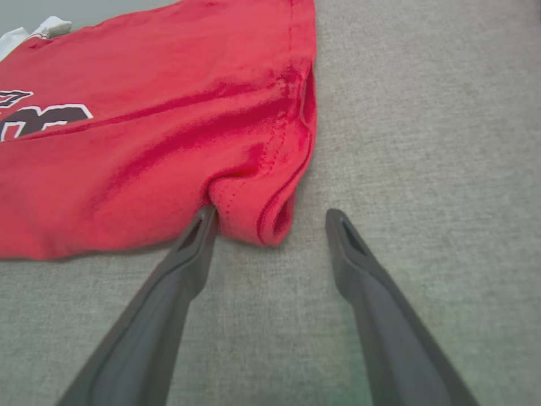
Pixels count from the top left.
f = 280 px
Operator: From the camera, how far is point x=5, y=192, in centimeters?
Robot: 14.3 cm
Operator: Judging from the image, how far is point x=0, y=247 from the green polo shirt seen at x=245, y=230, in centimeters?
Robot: There isn't a green polo shirt in this view.
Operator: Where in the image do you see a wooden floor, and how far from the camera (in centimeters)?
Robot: I don't see the wooden floor anywhere in the frame.
Operator: Okay, the shirt seen at x=112, y=170 versus point x=322, y=389: which one's closer to the camera?
Robot: point x=322, y=389
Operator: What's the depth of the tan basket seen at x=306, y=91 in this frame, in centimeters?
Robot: I'd need a view that shows the tan basket, and this one doesn't.
